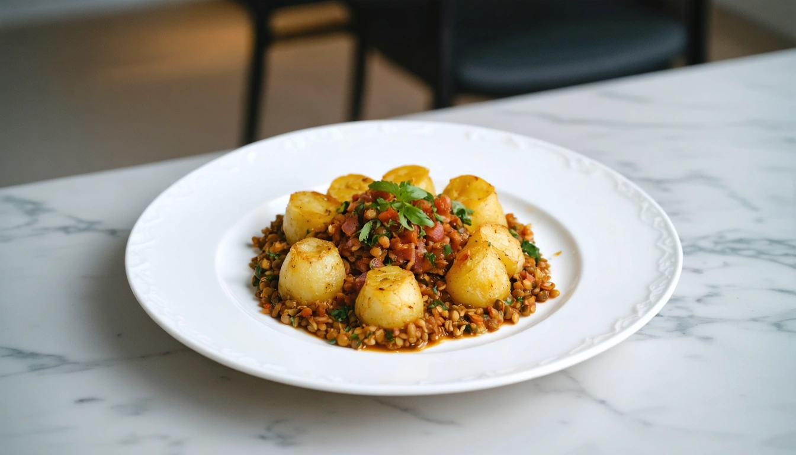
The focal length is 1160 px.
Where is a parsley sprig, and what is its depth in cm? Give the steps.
Position in the image: (404, 202)
Opposite edges: (374, 182), (433, 222)
Apparent span = sqrt((433 - 374)^2 + (222 - 182)^2) = 71 px
Real span: about 3.7 cm
Depth = focal length * real span / apparent span = 1160 * 3.7 / 71 = 60.5 cm
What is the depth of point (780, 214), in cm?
69.6
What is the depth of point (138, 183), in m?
0.734
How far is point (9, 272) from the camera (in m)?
0.629
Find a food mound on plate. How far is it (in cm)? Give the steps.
Position in the image: (398, 261)
Opposite edges: (250, 263), (548, 263)
Apparent span = 548 - 250 = 298 px
Real span: about 15.2 cm
Depth = focal length * real span / apparent span = 1160 * 15.2 / 298 = 59.2 cm
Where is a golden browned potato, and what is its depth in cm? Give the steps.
Position in the image: (389, 298)
Opposite edges: (353, 307), (419, 291)
Apparent span = sqrt((419 - 353)^2 + (307 - 291)^2) = 68 px
Real span: about 3.3 cm
Depth = focal length * real span / apparent span = 1160 * 3.3 / 68 = 56.3 cm
